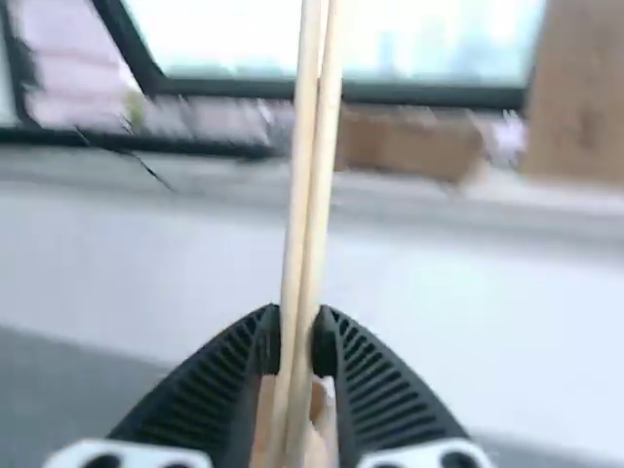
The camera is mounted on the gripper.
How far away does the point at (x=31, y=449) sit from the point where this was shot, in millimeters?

425 millimeters or so.

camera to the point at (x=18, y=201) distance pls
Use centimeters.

Looks like 56.1 centimeters.

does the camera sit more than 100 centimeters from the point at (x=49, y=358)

nope

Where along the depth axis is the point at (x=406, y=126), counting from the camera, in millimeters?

The camera is 390 millimeters from the point at (x=406, y=126).

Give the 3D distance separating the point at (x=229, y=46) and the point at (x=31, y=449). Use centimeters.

Roughly 65.5 centimeters.

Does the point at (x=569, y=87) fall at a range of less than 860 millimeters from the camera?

yep

